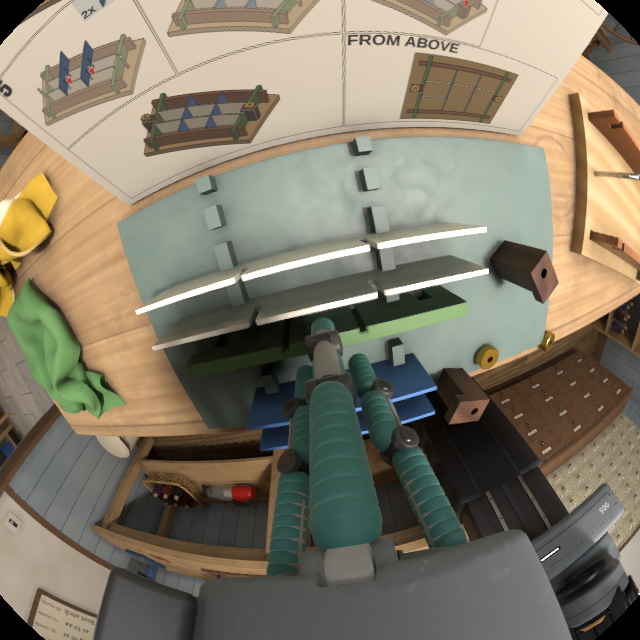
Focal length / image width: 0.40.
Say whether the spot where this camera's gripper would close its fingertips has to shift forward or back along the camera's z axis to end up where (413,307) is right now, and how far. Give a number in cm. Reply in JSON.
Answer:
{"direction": "forward", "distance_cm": 2.3}

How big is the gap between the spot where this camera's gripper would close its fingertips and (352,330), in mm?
31

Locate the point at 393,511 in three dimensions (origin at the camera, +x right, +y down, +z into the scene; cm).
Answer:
(44.9, 116.9, 120.0)

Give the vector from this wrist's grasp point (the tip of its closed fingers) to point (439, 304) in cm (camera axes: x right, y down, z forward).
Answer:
(8.9, -4.3, 1.6)

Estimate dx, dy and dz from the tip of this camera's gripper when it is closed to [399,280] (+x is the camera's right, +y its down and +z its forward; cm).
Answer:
(5.0, -5.9, 0.4)

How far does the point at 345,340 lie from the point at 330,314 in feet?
0.130

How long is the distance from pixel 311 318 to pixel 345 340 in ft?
0.152

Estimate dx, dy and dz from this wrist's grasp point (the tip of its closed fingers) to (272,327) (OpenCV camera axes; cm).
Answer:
(-5.0, -2.4, 5.1)

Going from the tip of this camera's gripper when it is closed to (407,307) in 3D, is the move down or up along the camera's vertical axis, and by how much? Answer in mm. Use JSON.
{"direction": "up", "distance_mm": 41}

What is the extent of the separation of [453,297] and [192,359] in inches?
9.05

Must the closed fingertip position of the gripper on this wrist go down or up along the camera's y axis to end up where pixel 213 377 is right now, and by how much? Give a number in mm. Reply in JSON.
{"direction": "down", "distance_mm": 32}

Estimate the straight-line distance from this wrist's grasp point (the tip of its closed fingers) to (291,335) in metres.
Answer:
0.044

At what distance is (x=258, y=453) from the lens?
151.0cm

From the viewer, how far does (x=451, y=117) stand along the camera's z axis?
155 mm

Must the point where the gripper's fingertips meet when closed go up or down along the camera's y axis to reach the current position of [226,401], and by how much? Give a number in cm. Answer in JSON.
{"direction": "down", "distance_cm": 6.3}

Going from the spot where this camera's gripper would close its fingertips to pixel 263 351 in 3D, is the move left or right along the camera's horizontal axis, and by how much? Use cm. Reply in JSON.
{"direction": "left", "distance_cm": 5.0}

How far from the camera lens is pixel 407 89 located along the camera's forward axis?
0.418ft

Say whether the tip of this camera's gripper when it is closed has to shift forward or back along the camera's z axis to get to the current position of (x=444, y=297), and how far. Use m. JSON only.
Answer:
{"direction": "forward", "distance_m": 0.026}

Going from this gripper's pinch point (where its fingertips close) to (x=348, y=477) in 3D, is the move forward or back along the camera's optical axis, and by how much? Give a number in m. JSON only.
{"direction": "back", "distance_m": 0.125}

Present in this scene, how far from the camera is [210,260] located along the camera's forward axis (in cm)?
20.7
